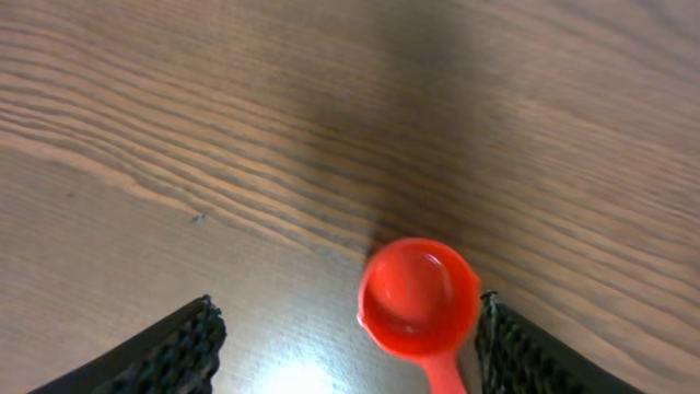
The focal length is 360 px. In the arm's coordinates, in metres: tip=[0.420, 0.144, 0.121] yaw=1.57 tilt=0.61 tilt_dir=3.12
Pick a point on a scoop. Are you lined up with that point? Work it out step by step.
Scoop: pixel (419, 285)
Going straight down, the gripper lands at: (347, 283)
Offset right in the image ≈ 0.042 m
Offset up in the image ≈ 0.000 m
Image right, in the arm's axes = (cos(yaw), sin(yaw)) = (cos(1.57), sin(1.57)) = (0.001, 1.000)
Image up, in the arm's axes = (-sin(yaw), cos(yaw)) = (-1.000, 0.001)
Move = offset right × image right + offset up × image up = 0.042 × (0.001, 1.000) + 0.000 × (-1.000, 0.001) = (0.000, 0.042) m
Target = tip + move = (0.420, 0.144) + (0.000, 0.042) = (0.420, 0.186) m
Length of the move = √(0.000² + 0.042²) = 0.042 m
Lined up (within 0.02 m)? 0.042 ≥ 0.02, so no
